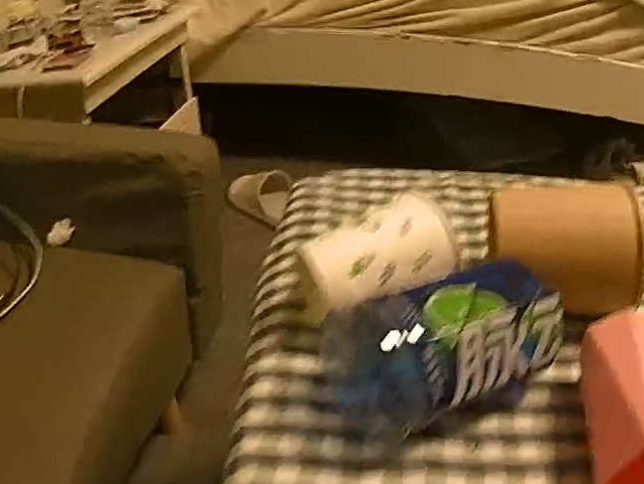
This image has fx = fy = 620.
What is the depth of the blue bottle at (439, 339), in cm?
28.7
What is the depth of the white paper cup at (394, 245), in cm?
33.8
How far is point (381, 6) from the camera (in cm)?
122.3
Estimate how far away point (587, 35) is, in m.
1.137
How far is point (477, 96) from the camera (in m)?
1.284
